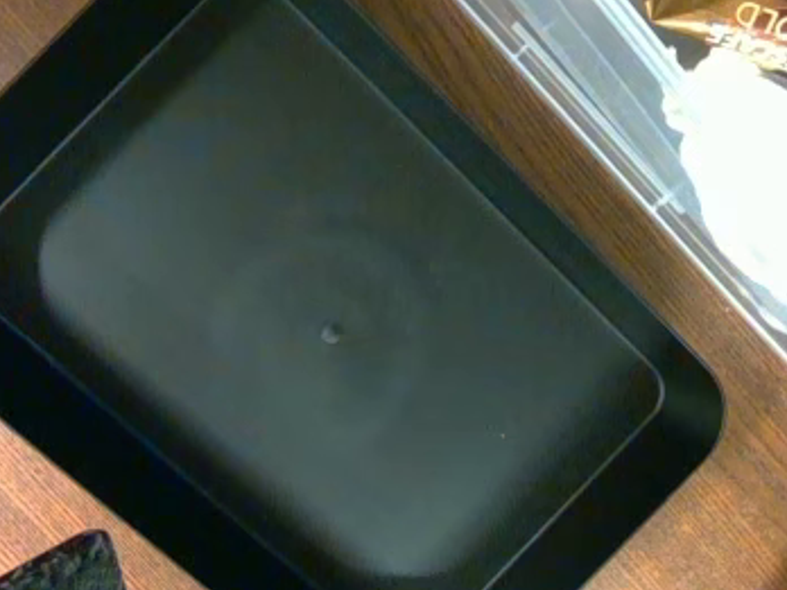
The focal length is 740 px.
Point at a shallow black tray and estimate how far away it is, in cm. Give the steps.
Location: (220, 261)
Edge pixels: (118, 515), (484, 146)
Size in pixels = sqrt((484 - 118)**2 + (515 - 146)**2) = 520 px
Actual size ~ 19.4 cm
Depth = focal length * actual size / size in pixels = 740 * 19.4 / 520 = 27.6 cm
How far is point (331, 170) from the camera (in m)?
0.293
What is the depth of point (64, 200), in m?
0.282
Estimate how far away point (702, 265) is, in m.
0.317
